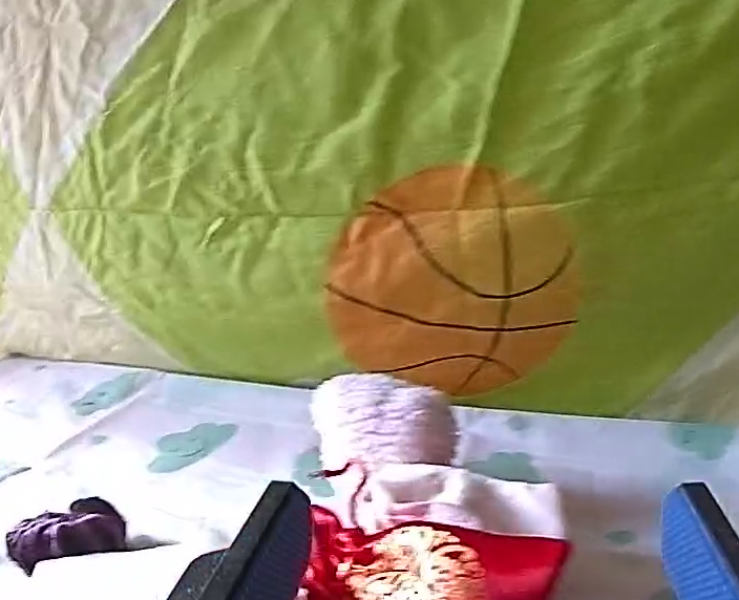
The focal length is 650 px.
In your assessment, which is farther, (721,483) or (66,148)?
(66,148)

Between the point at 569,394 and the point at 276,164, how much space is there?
0.730 ft

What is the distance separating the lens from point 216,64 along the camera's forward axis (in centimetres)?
36.0

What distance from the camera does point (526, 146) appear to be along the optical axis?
313mm

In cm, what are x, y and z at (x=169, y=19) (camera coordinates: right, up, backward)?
(-13.0, 17.3, -36.3)

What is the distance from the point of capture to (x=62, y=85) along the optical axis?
0.408 meters

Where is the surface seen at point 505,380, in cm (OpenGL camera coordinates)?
(8.2, -4.9, -38.4)

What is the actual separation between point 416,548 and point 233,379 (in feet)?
0.926

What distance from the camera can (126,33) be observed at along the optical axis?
376mm

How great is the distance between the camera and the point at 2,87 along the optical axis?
432mm

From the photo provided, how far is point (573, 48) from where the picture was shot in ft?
0.946

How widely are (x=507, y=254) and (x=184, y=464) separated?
0.734ft

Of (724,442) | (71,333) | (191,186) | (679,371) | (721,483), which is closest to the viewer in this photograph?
(721,483)

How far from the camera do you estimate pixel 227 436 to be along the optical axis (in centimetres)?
39.8

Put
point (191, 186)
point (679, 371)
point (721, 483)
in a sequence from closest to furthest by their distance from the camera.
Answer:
point (721, 483) < point (679, 371) < point (191, 186)

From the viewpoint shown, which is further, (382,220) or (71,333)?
(71,333)

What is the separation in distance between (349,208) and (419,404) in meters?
0.130

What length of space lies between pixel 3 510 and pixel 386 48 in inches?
12.97

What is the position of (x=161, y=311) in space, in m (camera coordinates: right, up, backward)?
(-0.148, -0.007, -0.441)

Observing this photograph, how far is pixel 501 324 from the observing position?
36.2 centimetres

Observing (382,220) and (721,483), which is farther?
(382,220)

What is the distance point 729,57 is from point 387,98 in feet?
0.578

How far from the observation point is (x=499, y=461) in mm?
347
